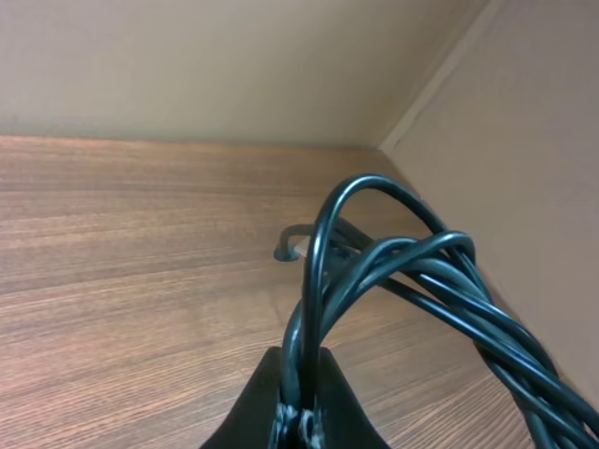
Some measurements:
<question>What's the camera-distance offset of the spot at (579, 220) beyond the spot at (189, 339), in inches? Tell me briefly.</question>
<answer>The spot at (579, 220) is 9.0 inches farther back.</answer>
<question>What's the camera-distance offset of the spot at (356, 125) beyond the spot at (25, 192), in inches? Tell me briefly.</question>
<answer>The spot at (356, 125) is 15.2 inches farther back.</answer>
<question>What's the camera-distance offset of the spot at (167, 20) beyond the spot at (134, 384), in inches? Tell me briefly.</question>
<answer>The spot at (167, 20) is 5.0 inches farther back.</answer>
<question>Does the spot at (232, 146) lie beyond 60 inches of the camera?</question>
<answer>no</answer>
